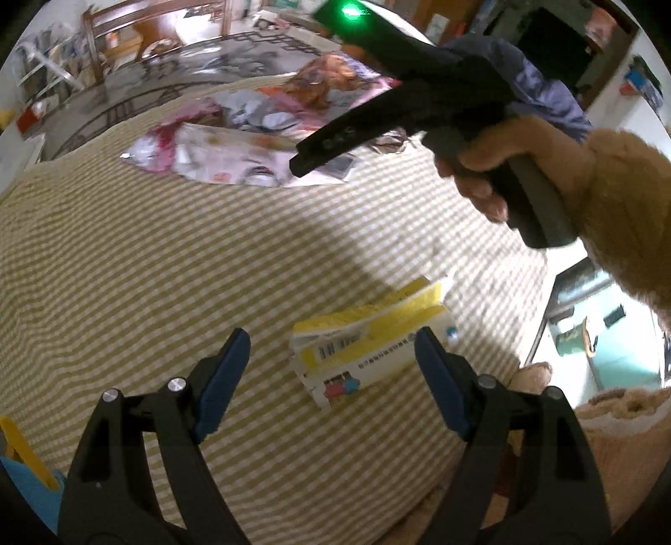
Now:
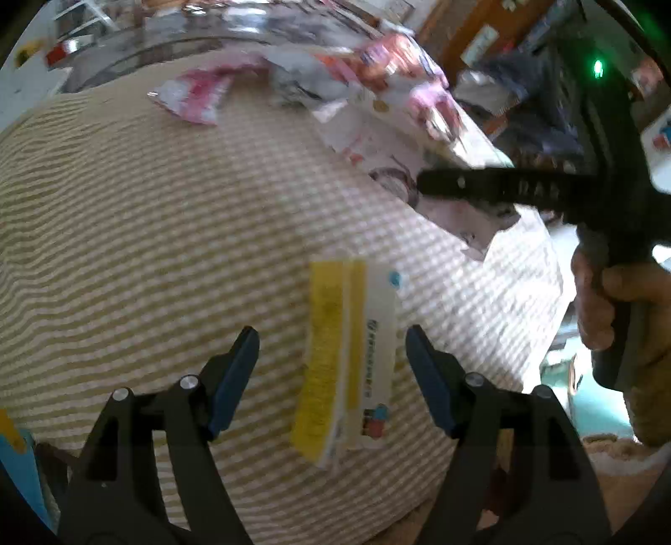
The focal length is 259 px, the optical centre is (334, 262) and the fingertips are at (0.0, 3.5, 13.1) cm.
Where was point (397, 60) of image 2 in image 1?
[333, 78]
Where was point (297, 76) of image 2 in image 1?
[245, 114]
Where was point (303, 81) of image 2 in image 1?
[252, 118]
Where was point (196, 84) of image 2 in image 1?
[160, 138]
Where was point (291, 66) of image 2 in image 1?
[238, 106]
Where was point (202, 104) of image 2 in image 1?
[169, 156]
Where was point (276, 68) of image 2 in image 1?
[227, 110]
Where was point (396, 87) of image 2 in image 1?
[337, 103]
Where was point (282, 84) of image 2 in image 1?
[235, 124]
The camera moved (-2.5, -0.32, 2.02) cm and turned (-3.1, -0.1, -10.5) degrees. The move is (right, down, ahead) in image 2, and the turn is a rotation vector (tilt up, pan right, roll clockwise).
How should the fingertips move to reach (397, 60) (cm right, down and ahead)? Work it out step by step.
Match in image 1: (333, 78)
Lens distortion: too large to triangulate
Estimated depth: about 19.1 cm
Right of the camera: about 6.2 cm
Down from the camera: about -19.9 cm
Offset = (right, down, depth) - fingertips = (6.2, -19.9, 19.1) - (0.0, 3.5, 13.1) = (6.2, -23.4, 6.0) cm
Between the fingers? no
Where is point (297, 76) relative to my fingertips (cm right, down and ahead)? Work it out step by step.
Match in image 1: (245, 114)
Lens distortion: too large to triangulate
Estimated depth: about 19.3 cm
Right of the camera: about -3.4 cm
Down from the camera: about -17.4 cm
Offset = (right, down, depth) - fingertips = (-3.4, -17.4, 19.3) - (0.0, 3.5, 13.1) = (-3.4, -20.9, 6.2) cm
Between the fingers? no
